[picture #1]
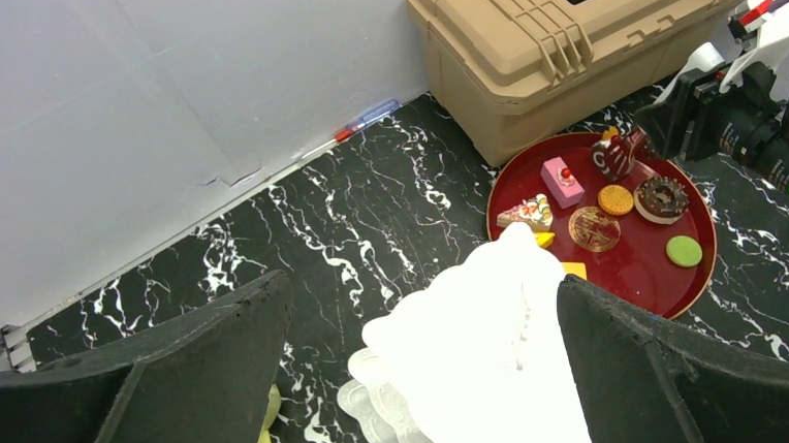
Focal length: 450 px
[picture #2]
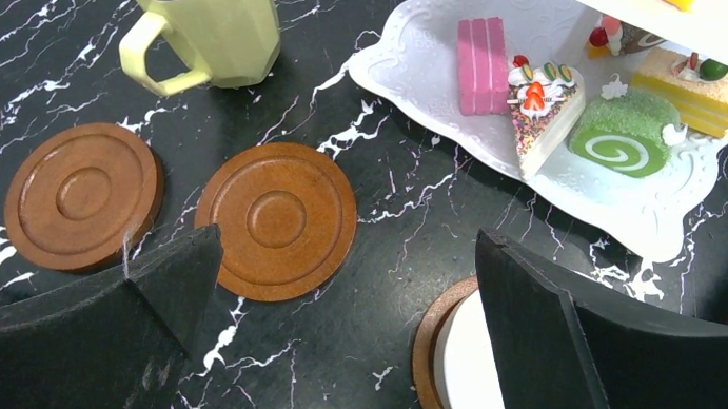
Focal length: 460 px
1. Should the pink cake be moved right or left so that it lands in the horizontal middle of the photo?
left
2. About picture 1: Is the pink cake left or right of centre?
right
